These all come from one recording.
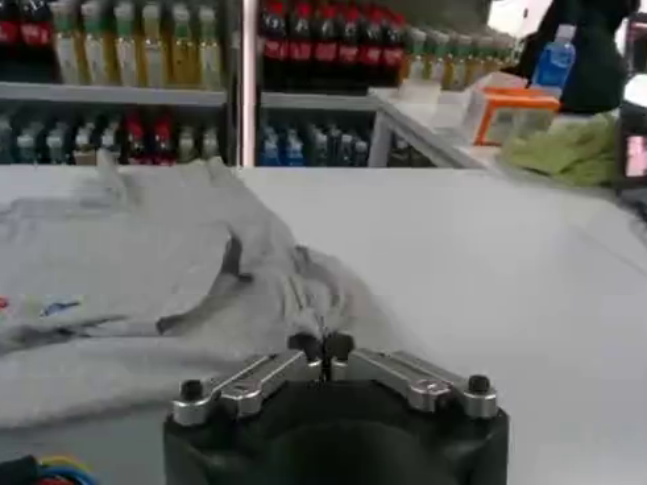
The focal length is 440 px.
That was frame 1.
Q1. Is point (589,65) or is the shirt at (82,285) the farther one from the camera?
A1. point (589,65)

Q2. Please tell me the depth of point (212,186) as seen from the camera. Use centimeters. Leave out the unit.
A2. 50.6

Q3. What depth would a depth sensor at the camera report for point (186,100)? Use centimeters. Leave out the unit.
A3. 120.5

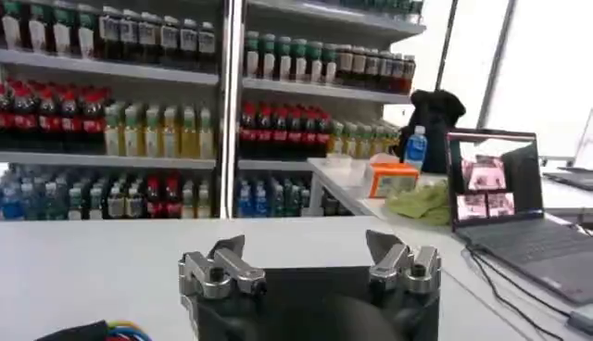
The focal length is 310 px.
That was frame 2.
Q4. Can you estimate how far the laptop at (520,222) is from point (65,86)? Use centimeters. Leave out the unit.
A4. 172.3

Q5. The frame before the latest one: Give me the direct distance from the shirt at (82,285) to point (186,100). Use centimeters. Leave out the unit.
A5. 98.7

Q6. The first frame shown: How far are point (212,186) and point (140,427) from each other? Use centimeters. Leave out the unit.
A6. 32.1

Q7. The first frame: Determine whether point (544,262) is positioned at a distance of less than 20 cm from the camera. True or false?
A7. false

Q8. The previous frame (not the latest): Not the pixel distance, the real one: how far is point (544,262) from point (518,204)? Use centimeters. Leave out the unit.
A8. 14.6

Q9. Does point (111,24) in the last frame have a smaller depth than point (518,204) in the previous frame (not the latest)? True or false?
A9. false

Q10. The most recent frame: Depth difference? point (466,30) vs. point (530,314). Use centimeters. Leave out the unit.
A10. 170.2

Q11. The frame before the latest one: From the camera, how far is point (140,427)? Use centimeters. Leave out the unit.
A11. 23.3

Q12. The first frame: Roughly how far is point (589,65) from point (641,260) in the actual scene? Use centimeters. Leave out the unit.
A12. 85.4

